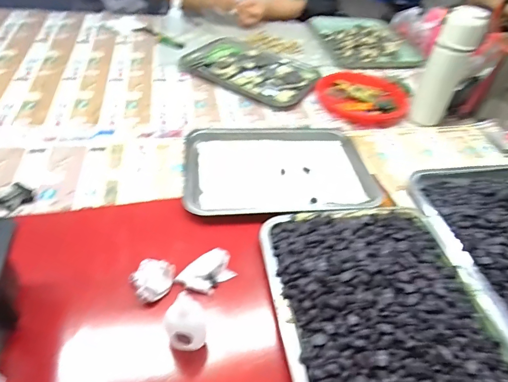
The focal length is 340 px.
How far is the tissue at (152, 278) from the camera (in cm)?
42.1
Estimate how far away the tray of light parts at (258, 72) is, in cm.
84.4
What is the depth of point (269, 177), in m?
0.590
